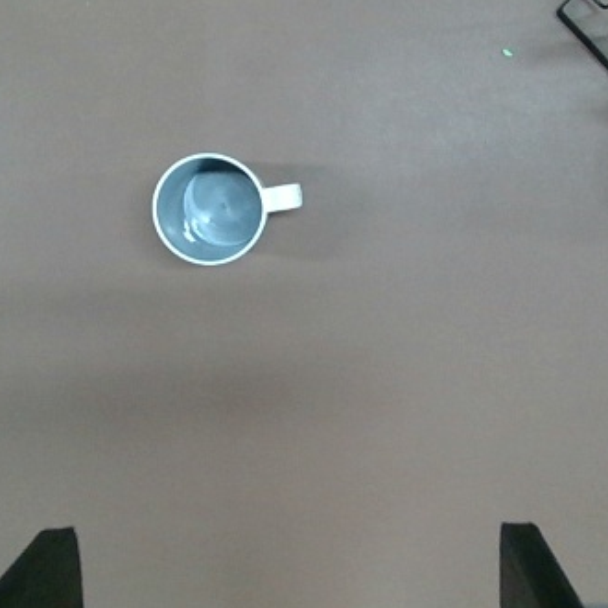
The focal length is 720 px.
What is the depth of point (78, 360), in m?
0.643
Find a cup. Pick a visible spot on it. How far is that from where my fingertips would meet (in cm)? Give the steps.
Where the fingertips would meet: at (291, 538), depth: about 16.4 cm
Cup: at (212, 207), depth: about 60.7 cm
Forward = object depth - fingertip depth = 60.7 - 16.4 = 44.3 cm
Right of the fingertips: about -9.6 cm
Down from the fingertips: about -12.1 cm
Distance = sqrt(forward^2 + right^2 + down^2) = sqrt(44.3^2 + (-9.6)^2 + (-12.1)^2) = 46.9 cm
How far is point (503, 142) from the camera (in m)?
0.610
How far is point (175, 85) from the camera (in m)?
0.607
